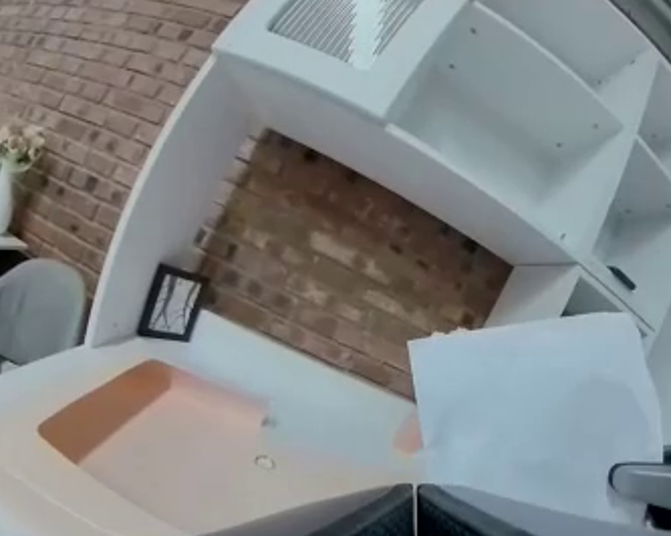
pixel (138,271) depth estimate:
54.2 cm.
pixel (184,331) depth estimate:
67.0 cm.
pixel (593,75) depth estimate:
62.3 cm.
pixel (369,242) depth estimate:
76.1 cm.
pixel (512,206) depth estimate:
44.2 cm.
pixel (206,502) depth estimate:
27.6 cm.
